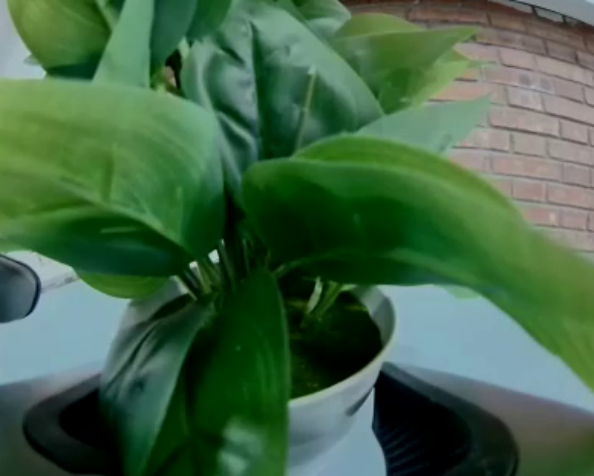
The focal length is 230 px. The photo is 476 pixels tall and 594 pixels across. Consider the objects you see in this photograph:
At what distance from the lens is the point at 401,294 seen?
0.975 ft

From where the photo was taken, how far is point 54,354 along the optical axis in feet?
0.469

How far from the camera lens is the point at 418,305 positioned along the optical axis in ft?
0.874

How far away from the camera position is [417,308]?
261 millimetres

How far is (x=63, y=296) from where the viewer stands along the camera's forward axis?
0.271 m

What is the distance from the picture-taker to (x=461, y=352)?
17.8 centimetres

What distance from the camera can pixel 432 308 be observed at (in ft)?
0.845

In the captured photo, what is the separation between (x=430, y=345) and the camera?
0.194m
